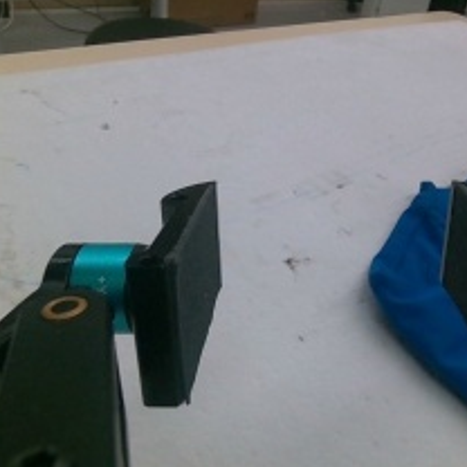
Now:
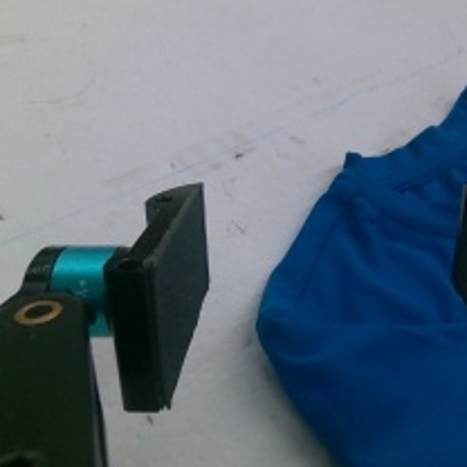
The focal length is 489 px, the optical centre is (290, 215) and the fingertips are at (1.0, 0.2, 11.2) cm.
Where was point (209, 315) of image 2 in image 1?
[330, 284]
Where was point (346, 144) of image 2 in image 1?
[419, 179]
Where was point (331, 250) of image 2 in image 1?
[415, 245]
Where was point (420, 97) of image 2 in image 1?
out of view
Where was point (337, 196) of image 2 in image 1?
[417, 210]
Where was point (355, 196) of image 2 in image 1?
[430, 209]
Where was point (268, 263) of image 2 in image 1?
[370, 253]
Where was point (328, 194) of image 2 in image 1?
[410, 209]
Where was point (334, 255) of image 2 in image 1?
[417, 248]
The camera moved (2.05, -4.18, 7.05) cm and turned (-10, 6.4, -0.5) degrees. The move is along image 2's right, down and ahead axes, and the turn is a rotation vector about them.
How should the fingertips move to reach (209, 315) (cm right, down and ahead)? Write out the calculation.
Match in image 1: (330, 284)
Lens distortion: small
With the camera's turn undone = (330, 284) rotated by (10, -6.4, 0.5) degrees = (275, 198)
Shift in y = 198 - 315 = -117 px
Pixels from centre = 198 - 215 = -17 px
Depth = (focal length * move down - pixels from centre * move ahead) / shift = (489 * (-4.18) - (-17) * 7.05) / (-117) = (-2044.02 - (-119.85)) / (-117) = -1924.17 / (-117) = 16.4 cm
Right of the camera = (x - centre x) * depth / focal length = (209 - 290) * 16.4 / 489 = -2.7 cm
Down from the camera = (y - centre y) * depth / focal length = (315 - 215) * 16.4 / 489 = 3.4 cm
From the fingertips = (right, down, depth) - fingertips = (-2.7, 3.4, 16.4) - (1.0, 0.2, 11.2) = (-3.7, 3.2, 5.2) cm
Would the fingertips close on that exact spot? no
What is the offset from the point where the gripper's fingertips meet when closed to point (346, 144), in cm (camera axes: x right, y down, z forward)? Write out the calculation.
Match in image 1: (419, 179)
Lens distortion: small
With the camera's turn undone = (419, 179) rotated by (10, -6.4, 0.5) degrees = (365, 94)
Shift in y = 94 - 144 = -50 px
Pixels from centre = 94 - 215 = -121 px
Depth = (focal length * move down - pixels from centre * move ahead) / shift = (489 * (-4.18) - (-121) * 7.05) / (-50) = (-2044.02 - (-853.05)) / (-50) = -1190.97 / (-50) = 23.8 cm
Right of the camera = (x - centre x) * depth / focal length = (346 - 290) * 23.8 / 489 = 2.7 cm
Down from the camera = (y - centre y) * depth / focal length = (144 - 215) * 23.8 / 489 = -3.5 cm
From the fingertips = (right, down, depth) - fingertips = (2.7, -3.5, 23.8) - (1.0, 0.2, 11.2) = (1.7, -3.7, 12.6) cm
Would the fingertips close on that exact spot? no
